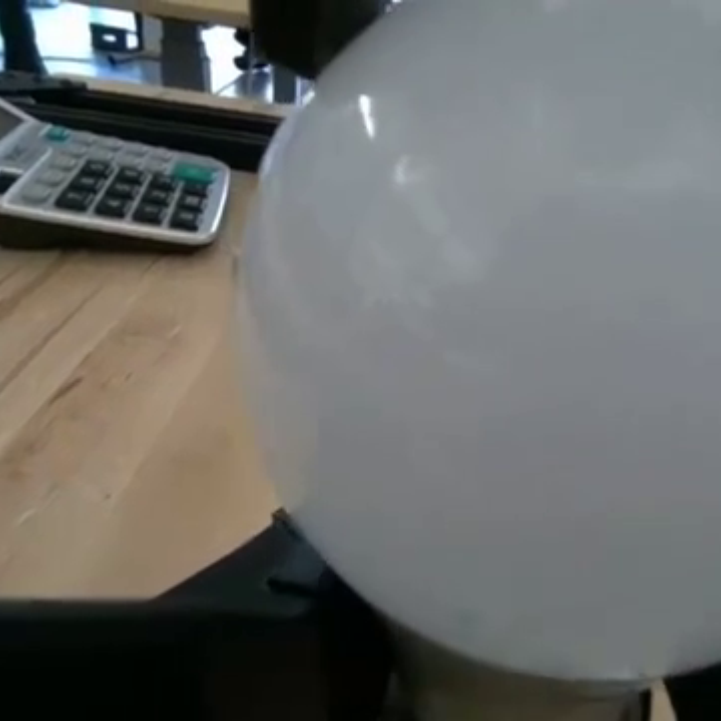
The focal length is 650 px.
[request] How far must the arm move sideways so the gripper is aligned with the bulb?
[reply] Just about 0.1 inches right.
